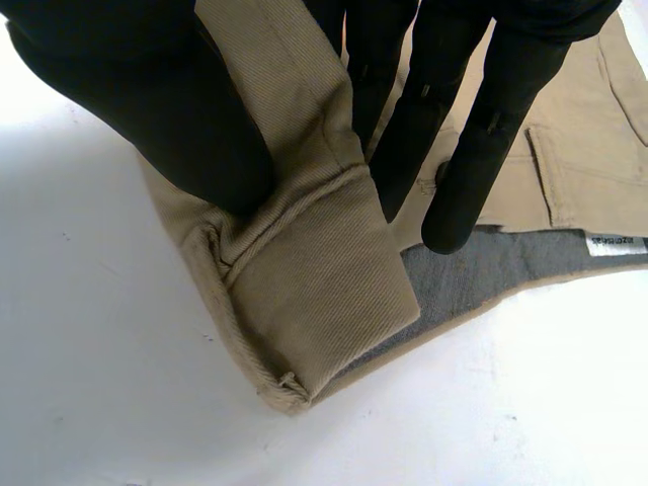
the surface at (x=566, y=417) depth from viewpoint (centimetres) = 18.0
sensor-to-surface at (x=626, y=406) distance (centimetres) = 20.3
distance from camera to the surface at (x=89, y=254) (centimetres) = 11.3
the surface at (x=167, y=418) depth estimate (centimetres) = 10.9
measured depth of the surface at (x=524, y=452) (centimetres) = 16.3
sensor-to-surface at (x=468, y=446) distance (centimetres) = 15.1
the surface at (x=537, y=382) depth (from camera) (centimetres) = 17.7
